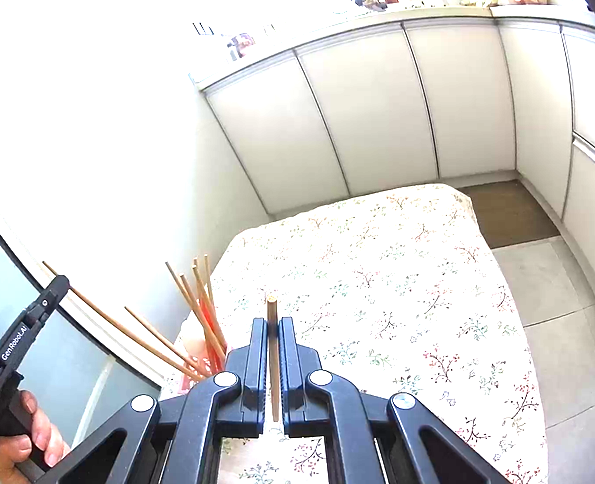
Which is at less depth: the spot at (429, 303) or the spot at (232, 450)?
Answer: spot at (232, 450)
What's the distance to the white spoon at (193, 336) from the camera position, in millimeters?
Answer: 314
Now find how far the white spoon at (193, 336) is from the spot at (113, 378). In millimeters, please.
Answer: 200
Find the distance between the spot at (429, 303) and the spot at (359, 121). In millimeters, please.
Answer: 769
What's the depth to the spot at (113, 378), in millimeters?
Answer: 327
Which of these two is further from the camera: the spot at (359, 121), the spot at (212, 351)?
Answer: spot at (359, 121)
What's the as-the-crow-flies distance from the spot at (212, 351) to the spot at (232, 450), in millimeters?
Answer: 161
